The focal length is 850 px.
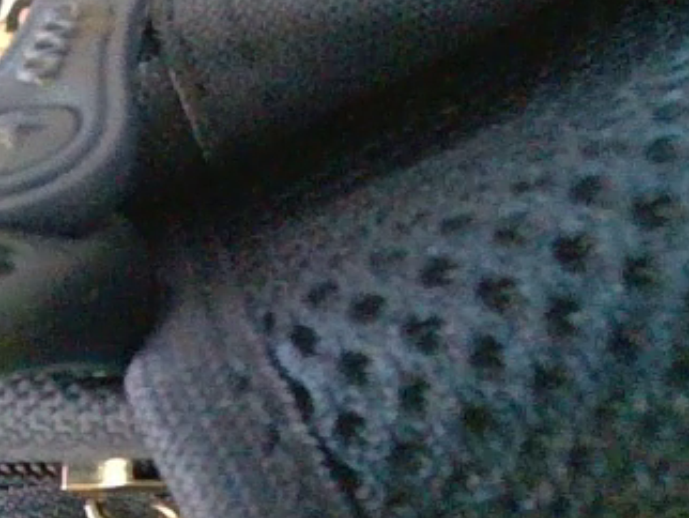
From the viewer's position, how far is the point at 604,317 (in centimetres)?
6.6

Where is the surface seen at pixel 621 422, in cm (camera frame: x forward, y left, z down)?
(6.7, -2.1, 1.2)

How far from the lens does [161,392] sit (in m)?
0.064

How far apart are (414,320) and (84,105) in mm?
32

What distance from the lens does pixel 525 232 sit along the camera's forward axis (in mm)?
68

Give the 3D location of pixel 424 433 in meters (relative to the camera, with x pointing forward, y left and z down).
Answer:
(0.064, -0.006, 0.013)

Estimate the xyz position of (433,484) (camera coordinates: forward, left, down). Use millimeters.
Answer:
(65, -6, 17)

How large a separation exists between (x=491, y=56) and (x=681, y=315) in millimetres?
30

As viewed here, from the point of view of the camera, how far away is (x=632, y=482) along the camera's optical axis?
2.70 inches

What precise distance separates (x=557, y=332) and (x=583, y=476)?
0.038ft

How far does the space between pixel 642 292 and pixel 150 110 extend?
0.043 meters

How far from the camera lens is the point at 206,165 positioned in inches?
2.99

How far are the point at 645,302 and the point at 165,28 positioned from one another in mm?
46

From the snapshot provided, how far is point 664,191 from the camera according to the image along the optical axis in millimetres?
68

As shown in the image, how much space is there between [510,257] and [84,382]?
3.5 cm

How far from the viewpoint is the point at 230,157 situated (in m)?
0.076

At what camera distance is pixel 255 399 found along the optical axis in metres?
0.065

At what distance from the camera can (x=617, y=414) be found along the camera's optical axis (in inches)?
2.62
